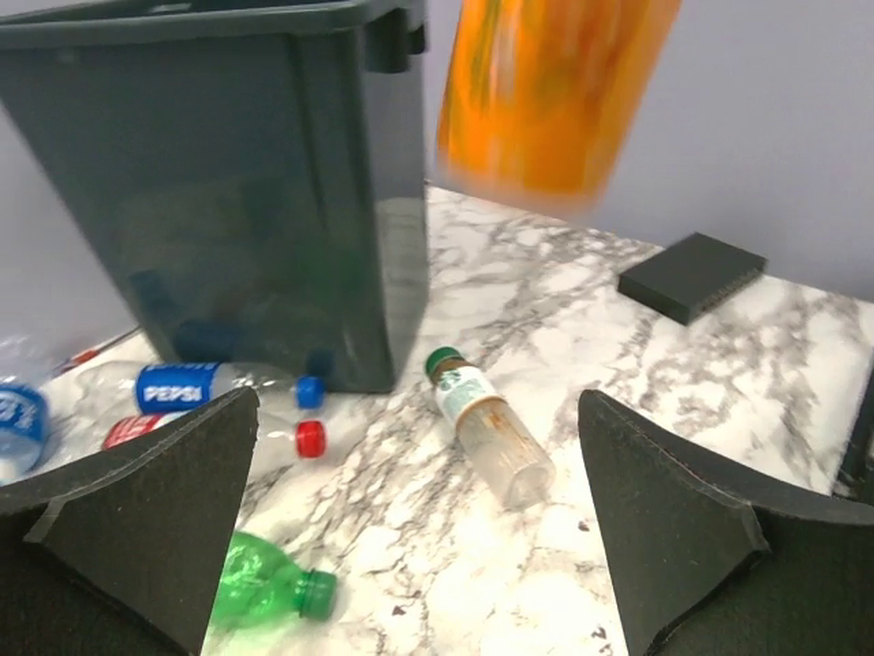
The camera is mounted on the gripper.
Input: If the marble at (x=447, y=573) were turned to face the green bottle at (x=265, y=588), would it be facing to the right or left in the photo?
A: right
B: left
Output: B
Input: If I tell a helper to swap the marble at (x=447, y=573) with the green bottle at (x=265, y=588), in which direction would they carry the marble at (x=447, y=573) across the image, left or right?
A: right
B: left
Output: B
